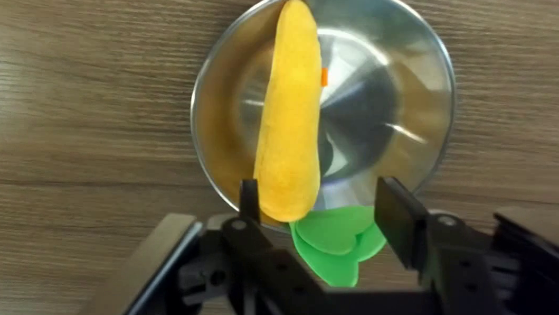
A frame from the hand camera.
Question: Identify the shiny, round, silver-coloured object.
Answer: A metal bowl

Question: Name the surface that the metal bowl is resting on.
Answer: A wooden surface

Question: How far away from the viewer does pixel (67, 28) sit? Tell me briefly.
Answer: It's about 20 centimetres away.

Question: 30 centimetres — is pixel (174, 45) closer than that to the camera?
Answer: Yes.

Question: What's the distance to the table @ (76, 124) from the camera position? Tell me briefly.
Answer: Estimated at 23 centimetres.

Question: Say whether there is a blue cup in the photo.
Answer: No, there isn't.

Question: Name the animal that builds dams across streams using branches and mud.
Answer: The beaver

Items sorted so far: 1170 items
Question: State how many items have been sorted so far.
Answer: 1170 items

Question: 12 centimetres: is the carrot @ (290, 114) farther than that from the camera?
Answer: Yes.

